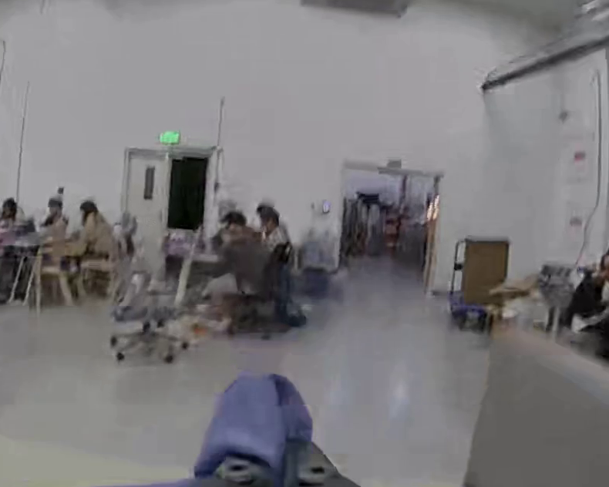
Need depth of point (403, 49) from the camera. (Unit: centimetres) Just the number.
690.1
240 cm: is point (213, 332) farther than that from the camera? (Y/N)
Y.
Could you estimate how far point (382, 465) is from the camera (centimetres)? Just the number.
219.1
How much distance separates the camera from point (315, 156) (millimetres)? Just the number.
6921
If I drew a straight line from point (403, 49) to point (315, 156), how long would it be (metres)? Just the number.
2.430
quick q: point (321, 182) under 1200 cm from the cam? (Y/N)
Y.
